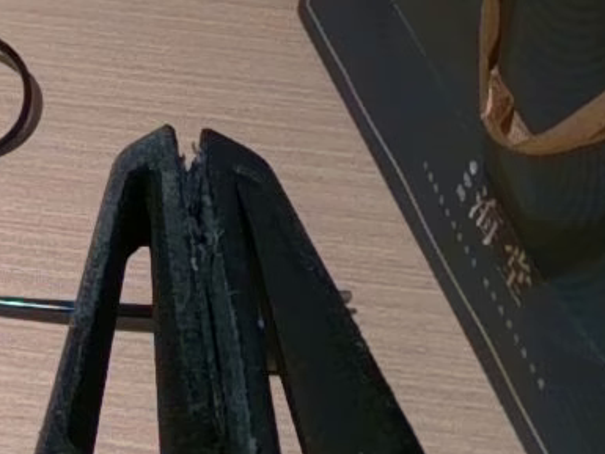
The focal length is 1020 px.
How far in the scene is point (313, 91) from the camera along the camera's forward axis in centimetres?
42.8

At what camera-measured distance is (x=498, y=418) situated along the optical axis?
0.348m

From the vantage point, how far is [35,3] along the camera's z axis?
431 millimetres

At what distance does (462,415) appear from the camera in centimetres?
34.5

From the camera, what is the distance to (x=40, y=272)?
1.112 feet

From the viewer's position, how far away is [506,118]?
0.283 m

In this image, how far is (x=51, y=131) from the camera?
38.3cm
